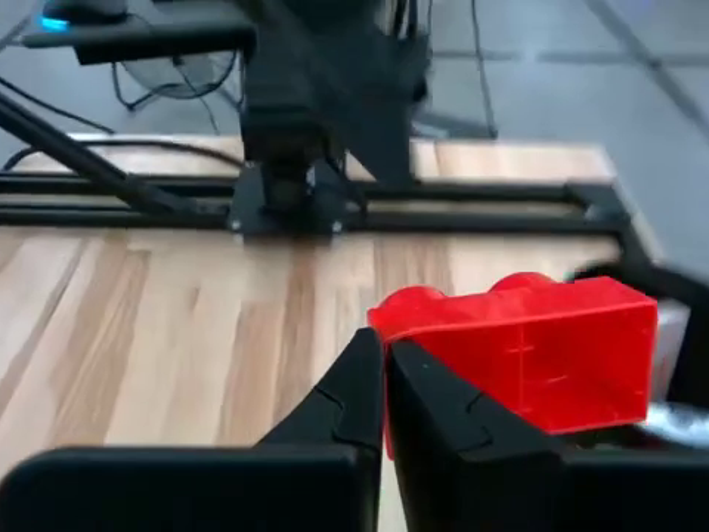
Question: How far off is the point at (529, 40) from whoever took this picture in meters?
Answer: roughly 2.920m

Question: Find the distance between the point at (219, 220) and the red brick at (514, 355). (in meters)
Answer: roughly 0.467m

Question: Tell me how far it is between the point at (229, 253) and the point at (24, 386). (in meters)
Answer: roughly 0.221m

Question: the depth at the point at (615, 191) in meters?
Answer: roughly 0.566m

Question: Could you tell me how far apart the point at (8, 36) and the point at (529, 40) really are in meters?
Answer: roughly 3.079m

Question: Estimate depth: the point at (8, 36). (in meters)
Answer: roughly 2.702m

